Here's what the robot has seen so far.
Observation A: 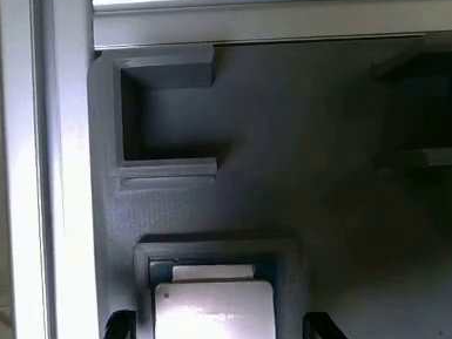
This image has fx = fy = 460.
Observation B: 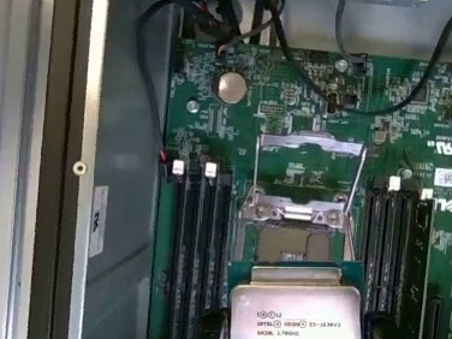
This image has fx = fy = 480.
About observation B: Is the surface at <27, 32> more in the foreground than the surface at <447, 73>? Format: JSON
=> {"value": false}
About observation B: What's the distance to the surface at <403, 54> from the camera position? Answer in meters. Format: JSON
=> {"value_m": 0.316}
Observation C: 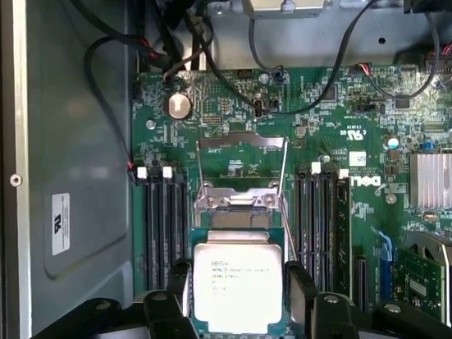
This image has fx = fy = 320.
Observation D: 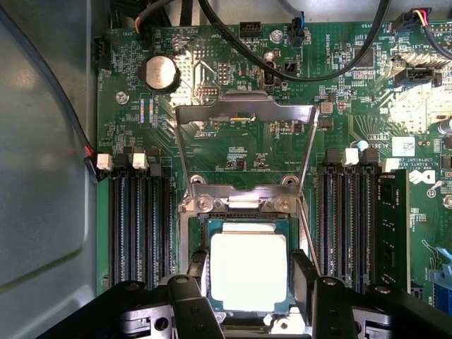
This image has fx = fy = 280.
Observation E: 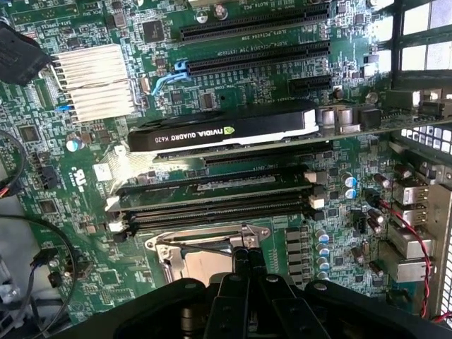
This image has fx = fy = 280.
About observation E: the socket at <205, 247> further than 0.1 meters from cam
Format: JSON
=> {"value": true}
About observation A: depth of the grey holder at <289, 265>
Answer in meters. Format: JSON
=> {"value_m": 0.164}
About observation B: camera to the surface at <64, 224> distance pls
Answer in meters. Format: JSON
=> {"value_m": 0.165}
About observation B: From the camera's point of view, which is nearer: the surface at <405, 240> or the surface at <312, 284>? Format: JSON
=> {"value": "surface at <312, 284>"}
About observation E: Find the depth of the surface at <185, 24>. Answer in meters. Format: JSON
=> {"value_m": 0.175}
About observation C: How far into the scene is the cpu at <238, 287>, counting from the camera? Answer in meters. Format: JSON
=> {"value_m": 0.143}
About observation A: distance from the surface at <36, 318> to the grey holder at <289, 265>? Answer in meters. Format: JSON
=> {"value_m": 0.101}
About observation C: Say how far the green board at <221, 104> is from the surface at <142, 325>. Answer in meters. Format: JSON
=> {"value_m": 0.200}
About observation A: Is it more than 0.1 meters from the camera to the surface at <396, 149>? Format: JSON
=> {"value": true}
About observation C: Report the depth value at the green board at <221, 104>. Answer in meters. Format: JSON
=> {"value_m": 0.268}
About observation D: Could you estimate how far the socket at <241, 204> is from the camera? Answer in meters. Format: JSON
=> {"value_m": 0.162}
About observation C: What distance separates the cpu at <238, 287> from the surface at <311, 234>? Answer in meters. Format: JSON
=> {"value_m": 0.135}
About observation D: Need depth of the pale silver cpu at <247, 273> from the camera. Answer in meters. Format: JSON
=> {"value_m": 0.142}
